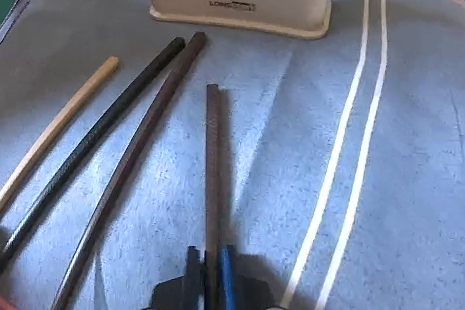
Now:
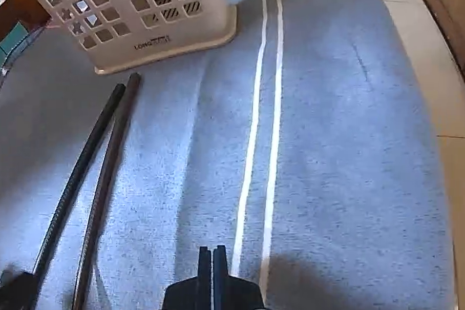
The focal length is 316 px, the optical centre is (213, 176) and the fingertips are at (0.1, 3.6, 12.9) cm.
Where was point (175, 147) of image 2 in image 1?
[235, 143]
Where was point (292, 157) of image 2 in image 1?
[373, 210]
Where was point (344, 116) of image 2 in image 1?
[431, 183]
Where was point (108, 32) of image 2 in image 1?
out of view
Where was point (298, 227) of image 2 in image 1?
[360, 296]
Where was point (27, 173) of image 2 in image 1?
[38, 105]
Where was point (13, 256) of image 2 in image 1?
out of view
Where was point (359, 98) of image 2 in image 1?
[450, 169]
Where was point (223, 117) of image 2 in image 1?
[300, 128]
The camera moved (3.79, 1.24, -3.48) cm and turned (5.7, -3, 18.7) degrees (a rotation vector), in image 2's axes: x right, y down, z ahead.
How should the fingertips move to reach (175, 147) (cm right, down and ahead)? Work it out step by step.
In image 1: (235, 143)
Lens distortion: small
With the camera's turn undone = (235, 143) rotated by (-5.7, 3, -18.7) degrees = (245, 166)
Shift in x = 245 - 175 = 70 px
Pixels from centre = 245 - 213 = 32 px
Depth = (focal length × move right - pixels from centre × move ahead) / shift = (316 × 3.79 - 32 × (-3.48)) / 70 = (1197.64 - (-111.36)) / 70 = 1309 / 70 = 18.7 cm
Right of the camera = (x - centre x) × depth / focal length = (175 - 213) × 18.7 / 316 = -2.2 cm
Down from the camera = (y - centre y) × depth / focal length = (147 - 176) × 18.7 / 316 = -1.7 cm
Offset = (right, down, depth) - fingertips = (-2.2, -1.7, 18.7) - (0.1, 3.6, 12.9) = (-2.3, -5.3, 5.8) cm
Would closing now pinch that exact spot? no
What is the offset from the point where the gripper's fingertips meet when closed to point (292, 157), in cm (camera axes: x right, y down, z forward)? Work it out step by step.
In image 1: (373, 210)
Lens distortion: too large to triangulate
Depth by eye ≈ 15.3 cm
Right of the camera = (x - centre x) × depth / focal length = (292 - 213) × 15.3 / 316 = 3.8 cm
Down from the camera = (y - centre y) × depth / focal length = (157 - 176) × 15.3 / 316 = -0.9 cm
Offset = (right, down, depth) - fingertips = (3.8, -0.9, 15.3) - (0.1, 3.6, 12.9) = (3.7, -4.5, 2.4) cm
Would closing now pinch that exact spot? no
